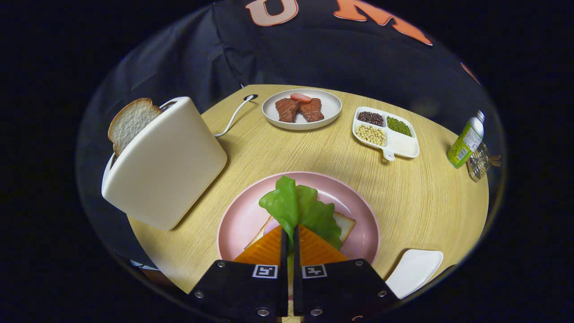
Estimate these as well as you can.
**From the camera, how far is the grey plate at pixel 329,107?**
351 millimetres.

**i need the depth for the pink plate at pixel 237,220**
184 millimetres.

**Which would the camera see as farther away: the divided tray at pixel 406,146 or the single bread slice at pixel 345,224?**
The divided tray.

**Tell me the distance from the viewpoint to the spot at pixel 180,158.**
168 millimetres.

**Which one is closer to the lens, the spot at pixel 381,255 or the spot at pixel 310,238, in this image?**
The spot at pixel 310,238.

